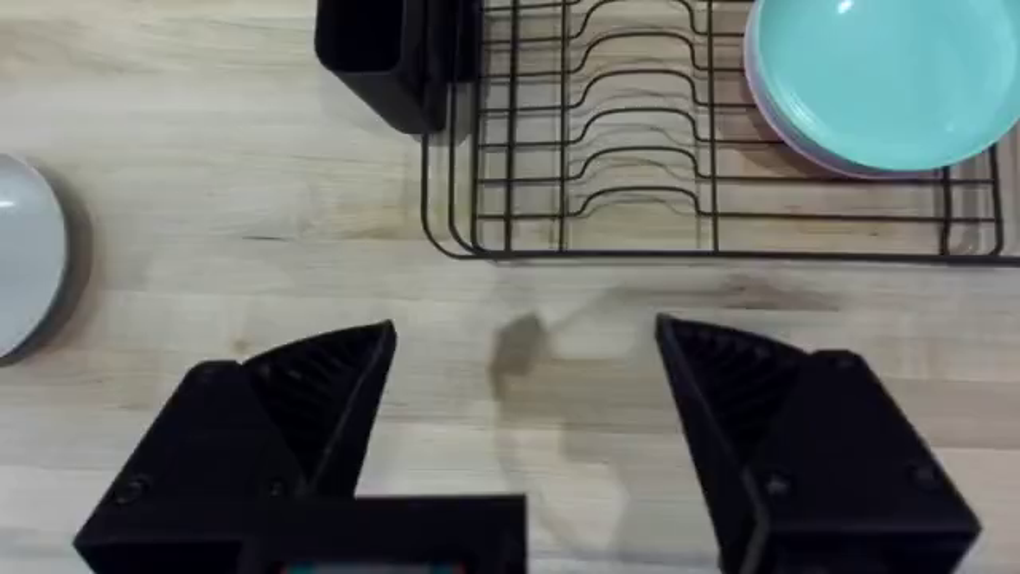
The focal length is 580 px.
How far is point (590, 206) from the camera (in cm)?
43.9
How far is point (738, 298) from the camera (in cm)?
42.2
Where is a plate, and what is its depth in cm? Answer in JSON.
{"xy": [24, 254], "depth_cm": 47.0}
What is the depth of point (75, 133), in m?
0.482
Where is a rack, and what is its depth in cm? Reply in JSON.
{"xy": [700, 144], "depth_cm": 43.8}
